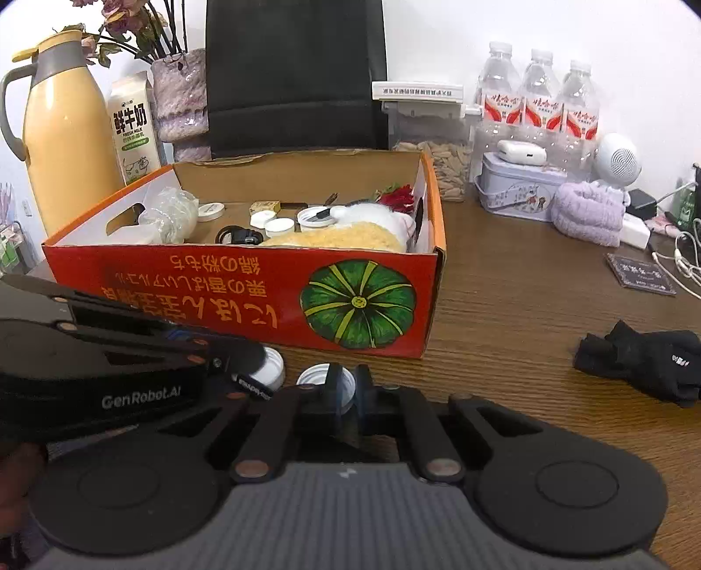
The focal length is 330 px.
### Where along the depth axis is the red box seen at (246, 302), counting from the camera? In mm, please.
174mm

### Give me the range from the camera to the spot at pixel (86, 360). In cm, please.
6.6cm

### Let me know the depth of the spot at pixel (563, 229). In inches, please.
12.0in

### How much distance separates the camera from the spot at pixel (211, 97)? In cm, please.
38.2cm

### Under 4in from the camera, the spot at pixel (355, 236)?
No

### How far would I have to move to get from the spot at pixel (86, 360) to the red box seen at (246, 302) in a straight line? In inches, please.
4.3in

